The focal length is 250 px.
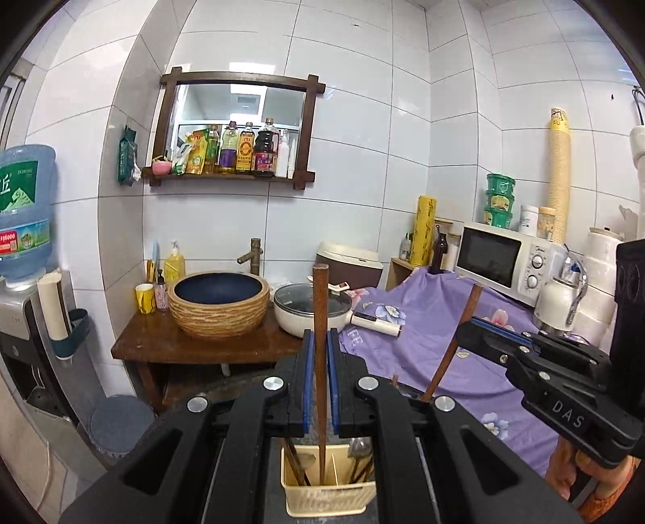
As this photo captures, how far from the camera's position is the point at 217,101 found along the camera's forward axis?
0.851m

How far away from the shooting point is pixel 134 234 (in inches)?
31.95

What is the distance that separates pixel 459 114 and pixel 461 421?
57.70 inches

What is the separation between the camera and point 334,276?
1.019 m

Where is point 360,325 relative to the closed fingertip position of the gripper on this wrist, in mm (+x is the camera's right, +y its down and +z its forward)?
(134, 153, 714)

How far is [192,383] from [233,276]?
1.646 feet

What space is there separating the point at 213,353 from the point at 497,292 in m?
1.057

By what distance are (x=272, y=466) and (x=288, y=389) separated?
1.462 feet

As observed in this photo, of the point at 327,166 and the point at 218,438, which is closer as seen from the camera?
the point at 218,438

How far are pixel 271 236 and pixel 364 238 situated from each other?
0.482 m

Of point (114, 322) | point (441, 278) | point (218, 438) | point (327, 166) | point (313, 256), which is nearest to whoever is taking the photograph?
point (218, 438)

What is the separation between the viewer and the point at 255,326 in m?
0.832

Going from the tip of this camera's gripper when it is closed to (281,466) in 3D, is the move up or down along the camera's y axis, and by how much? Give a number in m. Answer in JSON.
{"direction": "down", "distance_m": 0.213}

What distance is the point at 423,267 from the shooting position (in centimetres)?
114.0

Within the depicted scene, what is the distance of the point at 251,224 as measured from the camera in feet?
3.529

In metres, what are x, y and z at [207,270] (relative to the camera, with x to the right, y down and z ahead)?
(-0.532, -0.008, 1.063)

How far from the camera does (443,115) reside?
108.5cm

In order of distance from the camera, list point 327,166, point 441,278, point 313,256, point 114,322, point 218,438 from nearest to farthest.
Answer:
1. point 218,438
2. point 114,322
3. point 441,278
4. point 327,166
5. point 313,256

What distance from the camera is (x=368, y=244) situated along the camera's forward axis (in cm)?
129.5

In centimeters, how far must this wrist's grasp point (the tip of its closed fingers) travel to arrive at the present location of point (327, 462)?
29.2

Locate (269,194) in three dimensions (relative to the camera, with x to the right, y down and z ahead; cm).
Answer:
(-23.9, -35.4, 106.2)

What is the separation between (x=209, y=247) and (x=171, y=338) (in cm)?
46.6

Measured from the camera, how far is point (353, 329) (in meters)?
0.869

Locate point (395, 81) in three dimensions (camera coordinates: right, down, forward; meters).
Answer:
(0.423, -1.095, 1.055)

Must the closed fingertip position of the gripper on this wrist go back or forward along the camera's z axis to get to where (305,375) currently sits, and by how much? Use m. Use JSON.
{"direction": "back", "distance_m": 0.046}

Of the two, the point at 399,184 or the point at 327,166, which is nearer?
the point at 327,166

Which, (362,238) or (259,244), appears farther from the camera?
(362,238)
